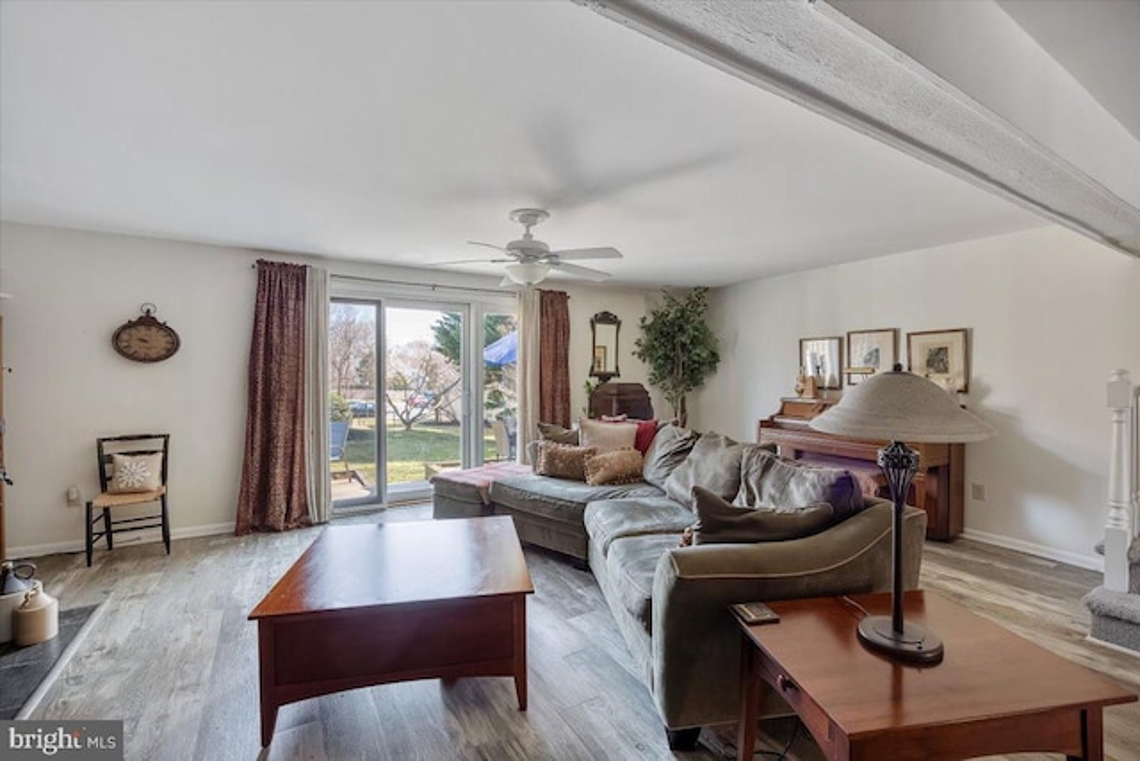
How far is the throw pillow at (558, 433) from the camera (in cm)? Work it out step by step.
Edge pixels: (538, 429), (578, 438)
Physical span ≈ 35.5 cm
Apparent span = √((578 - 538)² + (438 - 429)²) = 41 px
Focal length ≈ 490 px
Depth = focal length · physical span / apparent span = 490 · 35.5 / 41 = 424.3 cm
